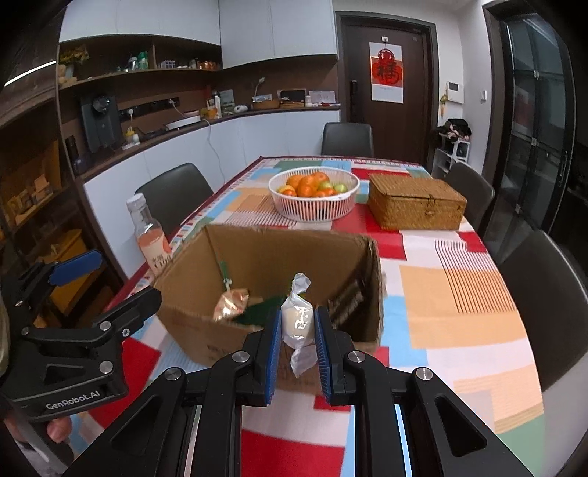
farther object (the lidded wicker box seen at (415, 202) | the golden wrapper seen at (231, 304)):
the lidded wicker box
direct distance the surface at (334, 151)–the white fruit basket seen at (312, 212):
1.214 m
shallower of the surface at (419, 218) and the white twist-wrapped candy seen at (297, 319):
the white twist-wrapped candy seen at (297, 319)
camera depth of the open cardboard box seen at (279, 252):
0.301 m
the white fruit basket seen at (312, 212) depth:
0.552 m
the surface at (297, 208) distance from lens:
0.553 m
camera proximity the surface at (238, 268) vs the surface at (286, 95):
the surface at (238, 268)
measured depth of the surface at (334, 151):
1.547 m
